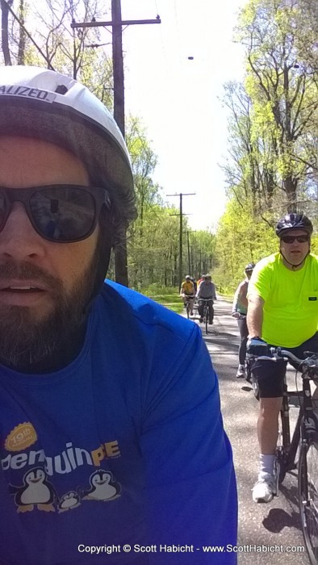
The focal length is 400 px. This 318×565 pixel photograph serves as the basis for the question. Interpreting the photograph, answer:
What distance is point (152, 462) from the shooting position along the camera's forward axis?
108 centimetres

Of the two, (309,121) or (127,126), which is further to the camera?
(127,126)

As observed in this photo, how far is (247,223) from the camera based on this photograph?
2811 centimetres

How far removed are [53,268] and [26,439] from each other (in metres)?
0.48

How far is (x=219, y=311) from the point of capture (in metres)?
23.2

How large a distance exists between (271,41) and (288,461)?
69.0 ft

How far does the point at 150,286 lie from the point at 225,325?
2996 cm

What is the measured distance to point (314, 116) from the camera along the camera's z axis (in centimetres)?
1852

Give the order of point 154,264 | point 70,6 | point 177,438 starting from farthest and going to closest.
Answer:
point 154,264 → point 70,6 → point 177,438

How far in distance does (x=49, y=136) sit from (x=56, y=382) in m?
0.76

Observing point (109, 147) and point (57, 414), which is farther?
point (109, 147)

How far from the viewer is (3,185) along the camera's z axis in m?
1.20

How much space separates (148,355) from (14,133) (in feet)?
2.66

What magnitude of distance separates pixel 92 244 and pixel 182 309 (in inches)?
799

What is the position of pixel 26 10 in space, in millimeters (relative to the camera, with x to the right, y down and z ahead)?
(-4796, -9811, 14625)

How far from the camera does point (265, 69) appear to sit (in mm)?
20641

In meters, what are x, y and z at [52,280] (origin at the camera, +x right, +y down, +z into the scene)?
(-0.31, -0.01, 1.18)

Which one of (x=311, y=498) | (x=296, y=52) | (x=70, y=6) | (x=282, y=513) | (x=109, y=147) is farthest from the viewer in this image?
(x=296, y=52)

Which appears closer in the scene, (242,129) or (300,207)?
(300,207)

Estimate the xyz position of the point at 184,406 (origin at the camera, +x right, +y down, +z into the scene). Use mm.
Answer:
(70, 342, 1117)

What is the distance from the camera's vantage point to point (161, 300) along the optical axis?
33.0 meters

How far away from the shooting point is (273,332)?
320 centimetres

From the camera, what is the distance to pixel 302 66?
18453mm
